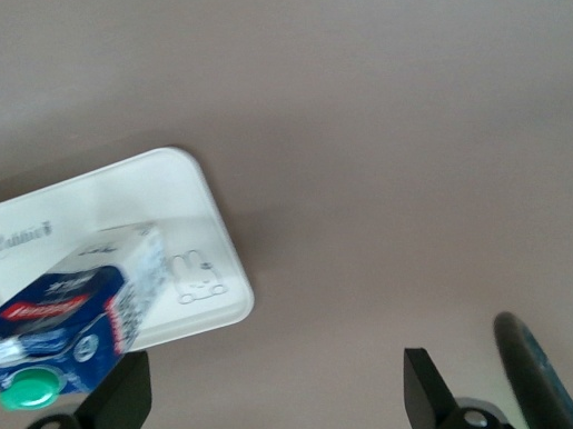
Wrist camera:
[request] Give the 3D distance separating the milk near 63,331 and the tray near 114,210. Report lengths in cm.
[reply] 19.4 cm.
[request] Determine the distance from the surface at 246,370 to the surface at 394,82. Report lengths in cm.
[reply] 38.6 cm.
[request] Give the 3D distance separating the surface at 310,55 and the surface at 570,133. Report lengths in cm.
[reply] 27.1 cm.
[request] Estimate how far the surface at 165,48 lies from the surface at 85,365 in the physical scene. Report lengths in cm.
[reply] 28.4 cm.
